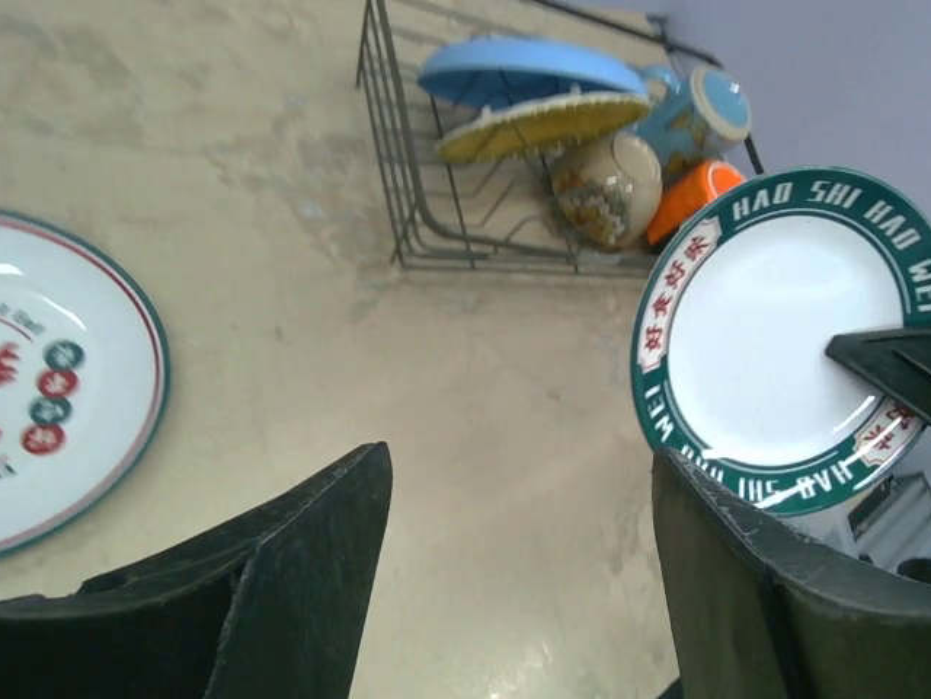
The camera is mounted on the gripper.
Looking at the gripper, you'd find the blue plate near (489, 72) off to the left in this shot.
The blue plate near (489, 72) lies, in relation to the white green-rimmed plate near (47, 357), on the right side of it in the image.
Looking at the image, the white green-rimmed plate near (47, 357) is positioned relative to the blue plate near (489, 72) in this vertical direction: down.
